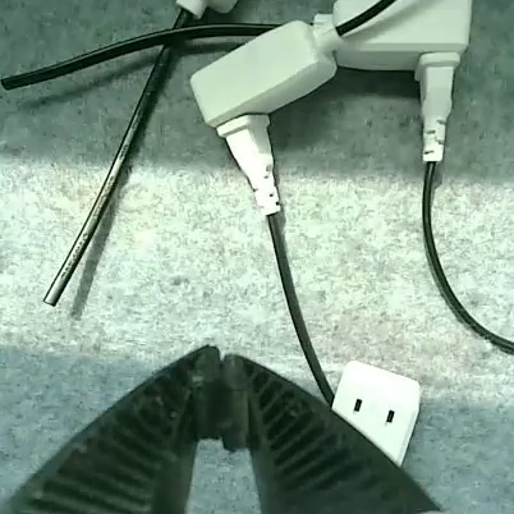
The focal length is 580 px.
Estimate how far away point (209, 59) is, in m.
0.241
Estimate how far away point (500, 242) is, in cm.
22.9
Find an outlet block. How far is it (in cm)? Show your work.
Location: (377, 408)
Opposite edges: (334, 398), (414, 425)
Size in pixels = sqrt((414 - 334)**2 + (425 - 398)**2) = 84 px
Physical size ~ 3.2 cm
Distance from the camera = focal length * physical size / size in pixels = 580 * 3.2 / 84 = 22.1 cm
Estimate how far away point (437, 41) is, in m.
0.206
